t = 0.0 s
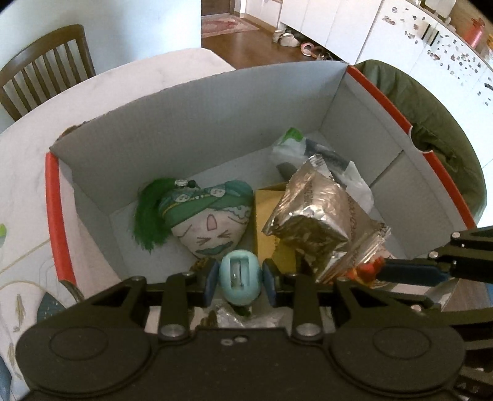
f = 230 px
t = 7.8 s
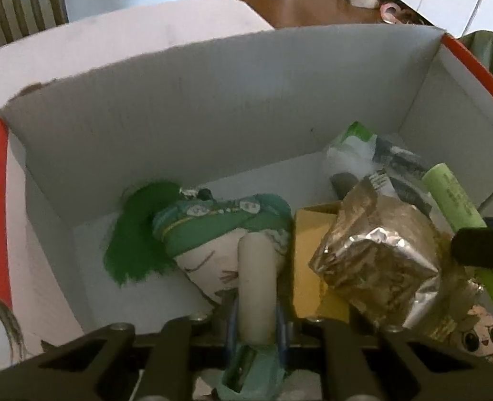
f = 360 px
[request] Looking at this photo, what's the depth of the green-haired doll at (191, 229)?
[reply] approximately 183 mm
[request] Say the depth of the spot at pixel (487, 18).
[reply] approximately 1252 mm
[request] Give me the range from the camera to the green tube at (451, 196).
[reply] approximately 163 mm
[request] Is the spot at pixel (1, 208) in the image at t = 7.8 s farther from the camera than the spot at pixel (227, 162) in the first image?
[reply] no
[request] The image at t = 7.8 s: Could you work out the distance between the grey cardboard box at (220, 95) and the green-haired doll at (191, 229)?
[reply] approximately 74 mm
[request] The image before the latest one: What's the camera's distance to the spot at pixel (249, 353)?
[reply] approximately 51 mm
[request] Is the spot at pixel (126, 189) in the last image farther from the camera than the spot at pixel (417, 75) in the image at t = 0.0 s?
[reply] no
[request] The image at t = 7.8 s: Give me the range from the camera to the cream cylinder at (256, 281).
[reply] approximately 152 mm
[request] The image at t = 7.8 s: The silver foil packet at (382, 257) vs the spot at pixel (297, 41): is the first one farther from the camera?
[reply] no
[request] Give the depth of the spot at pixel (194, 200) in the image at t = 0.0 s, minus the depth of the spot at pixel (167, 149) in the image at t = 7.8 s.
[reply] -30 mm
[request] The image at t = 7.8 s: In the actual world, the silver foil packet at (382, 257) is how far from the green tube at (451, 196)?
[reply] approximately 59 mm
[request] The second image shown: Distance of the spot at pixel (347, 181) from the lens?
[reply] approximately 209 mm
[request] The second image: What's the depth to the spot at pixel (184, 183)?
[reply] approximately 236 mm
